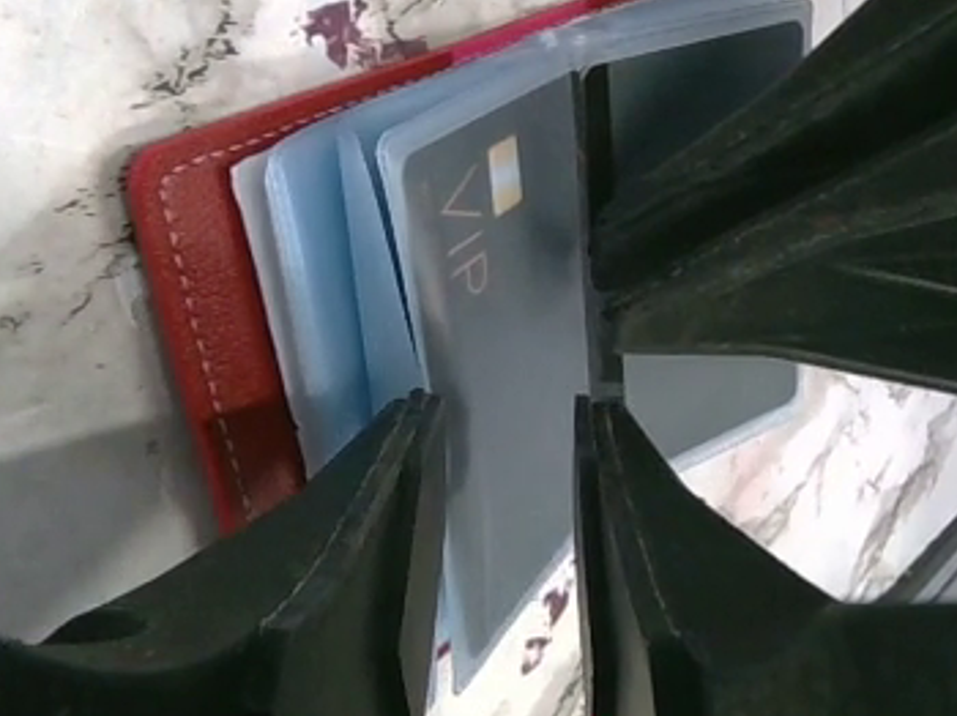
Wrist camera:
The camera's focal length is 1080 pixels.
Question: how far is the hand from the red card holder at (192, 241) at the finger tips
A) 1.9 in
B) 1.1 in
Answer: A

